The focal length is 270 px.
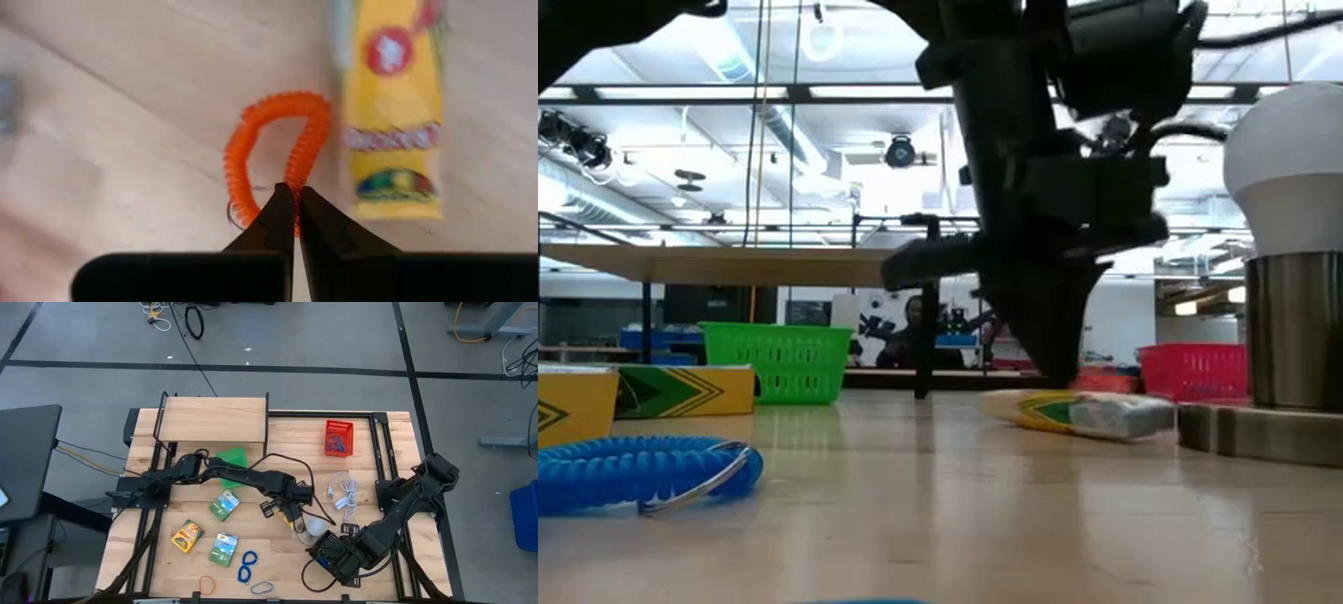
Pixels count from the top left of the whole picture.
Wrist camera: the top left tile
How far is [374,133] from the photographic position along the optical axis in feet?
0.30

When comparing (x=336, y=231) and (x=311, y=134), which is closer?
(x=336, y=231)

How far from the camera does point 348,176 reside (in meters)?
0.10

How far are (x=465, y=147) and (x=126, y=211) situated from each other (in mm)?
170

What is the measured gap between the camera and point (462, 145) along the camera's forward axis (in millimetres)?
103

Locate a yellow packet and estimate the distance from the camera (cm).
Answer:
(392, 109), 8.7 cm

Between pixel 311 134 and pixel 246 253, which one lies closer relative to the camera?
pixel 246 253

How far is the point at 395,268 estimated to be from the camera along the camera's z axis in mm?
36

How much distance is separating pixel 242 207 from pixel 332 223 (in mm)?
57

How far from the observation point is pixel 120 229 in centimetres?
16.1

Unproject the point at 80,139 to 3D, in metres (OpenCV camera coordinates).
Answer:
(-0.104, -0.008, 0.147)

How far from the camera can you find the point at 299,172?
11.0 centimetres

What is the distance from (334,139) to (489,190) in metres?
0.06

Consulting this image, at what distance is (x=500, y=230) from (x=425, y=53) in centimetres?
8.3

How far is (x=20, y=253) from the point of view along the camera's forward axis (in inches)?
7.61

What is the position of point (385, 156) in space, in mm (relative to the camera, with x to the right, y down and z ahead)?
(39, 1, 93)

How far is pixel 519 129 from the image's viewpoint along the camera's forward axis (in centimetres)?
9.7

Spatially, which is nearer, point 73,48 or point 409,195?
point 409,195
